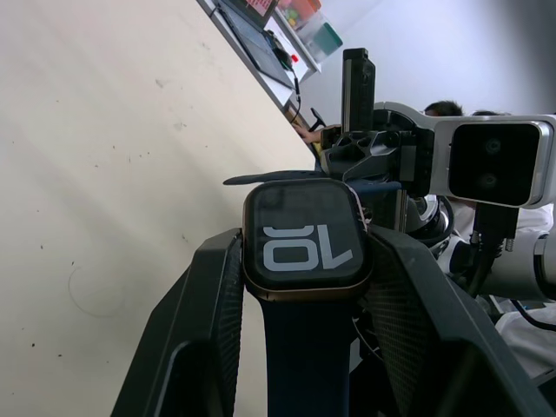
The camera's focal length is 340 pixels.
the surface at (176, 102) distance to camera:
35.5 centimetres.
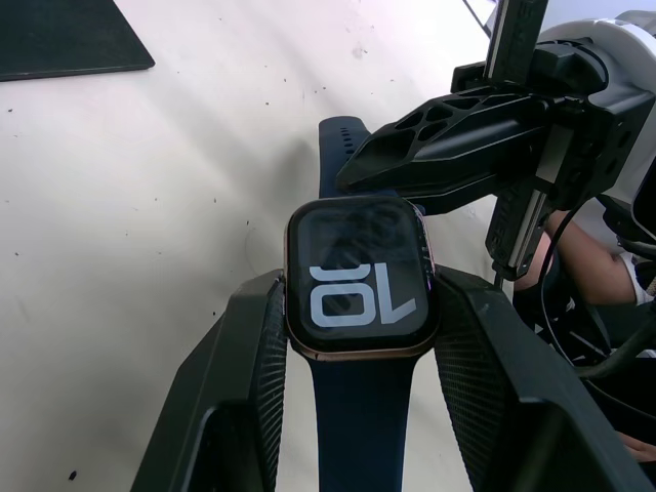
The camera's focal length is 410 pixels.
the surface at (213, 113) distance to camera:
19.0 centimetres.
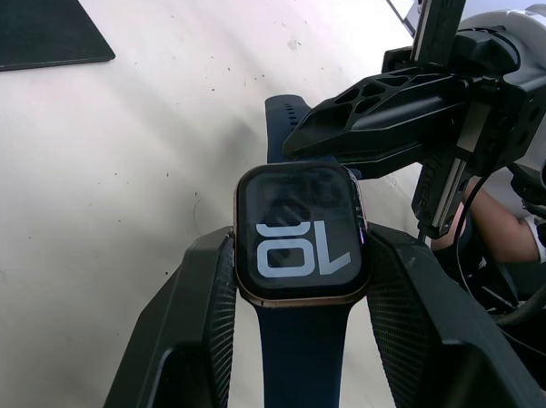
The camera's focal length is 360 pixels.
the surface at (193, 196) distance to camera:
17.9 centimetres.
